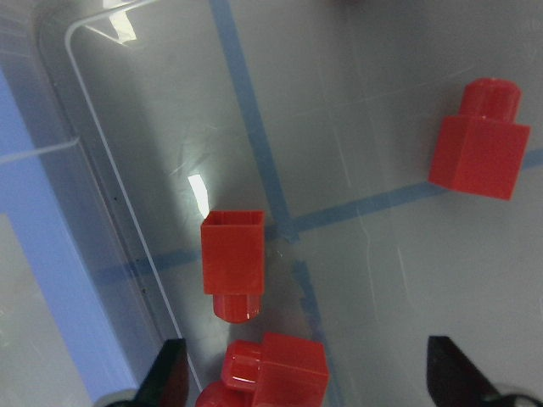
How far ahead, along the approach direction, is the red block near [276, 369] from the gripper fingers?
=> Roughly 0.047 meters
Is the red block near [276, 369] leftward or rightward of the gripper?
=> Left
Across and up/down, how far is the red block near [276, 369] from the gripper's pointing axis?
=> 0.012 meters to the left, 0.036 meters down
